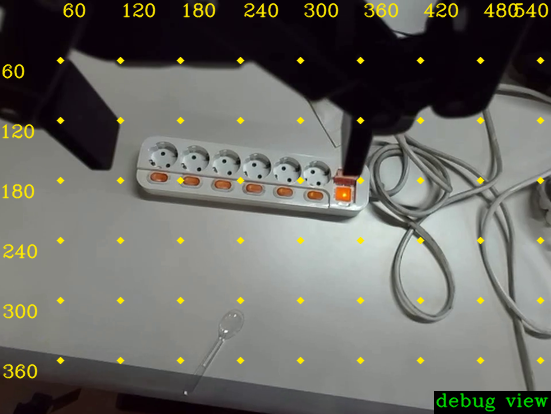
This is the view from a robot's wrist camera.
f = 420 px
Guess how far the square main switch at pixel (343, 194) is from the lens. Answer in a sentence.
Relative to the camera, the square main switch at pixel (343, 194) sits at a depth of 582 mm.
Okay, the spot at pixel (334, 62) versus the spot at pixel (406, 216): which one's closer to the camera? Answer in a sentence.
Of the spot at pixel (406, 216) and the spot at pixel (334, 62), the one nearer the lens is the spot at pixel (334, 62).
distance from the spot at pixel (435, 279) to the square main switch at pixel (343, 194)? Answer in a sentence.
A straight line from the spot at pixel (435, 279) to the square main switch at pixel (343, 194) would be 183 mm long.
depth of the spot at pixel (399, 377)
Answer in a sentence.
The spot at pixel (399, 377) sits 554 mm from the camera.
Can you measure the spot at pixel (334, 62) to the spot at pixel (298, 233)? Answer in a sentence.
The distance of the spot at pixel (334, 62) from the spot at pixel (298, 233) is about 517 mm.
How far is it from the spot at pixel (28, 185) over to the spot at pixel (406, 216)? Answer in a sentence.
The spot at pixel (28, 185) and the spot at pixel (406, 216) are 532 mm apart.
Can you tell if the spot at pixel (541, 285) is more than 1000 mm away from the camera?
No
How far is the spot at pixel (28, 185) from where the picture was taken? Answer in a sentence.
The spot at pixel (28, 185) has a depth from the camera of 602 mm.
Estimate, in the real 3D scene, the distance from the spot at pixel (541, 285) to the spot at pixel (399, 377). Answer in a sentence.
Taking depth into account, the spot at pixel (541, 285) and the spot at pixel (399, 377) are 255 mm apart.
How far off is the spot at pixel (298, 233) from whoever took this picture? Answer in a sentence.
Looking through the camera, the spot at pixel (298, 233) is about 600 mm away.
